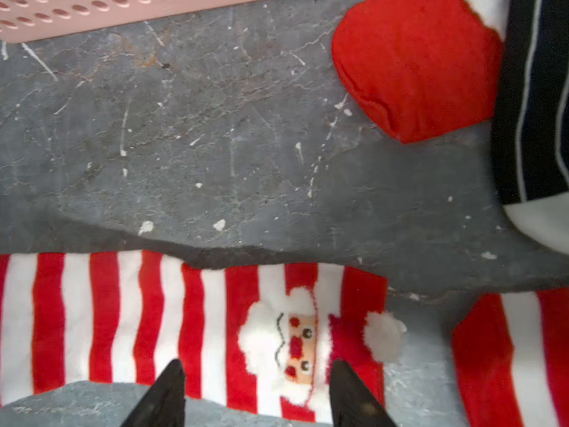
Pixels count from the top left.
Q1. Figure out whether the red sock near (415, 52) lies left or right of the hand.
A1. right

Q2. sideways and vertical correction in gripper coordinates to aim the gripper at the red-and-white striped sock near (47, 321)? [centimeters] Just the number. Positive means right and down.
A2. -12.5, 4.1

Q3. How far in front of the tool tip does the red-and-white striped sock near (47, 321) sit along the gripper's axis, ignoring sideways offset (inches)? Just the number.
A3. 2.3

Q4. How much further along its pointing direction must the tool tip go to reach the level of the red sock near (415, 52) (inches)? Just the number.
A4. 4.1

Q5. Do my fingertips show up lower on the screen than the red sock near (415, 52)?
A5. yes

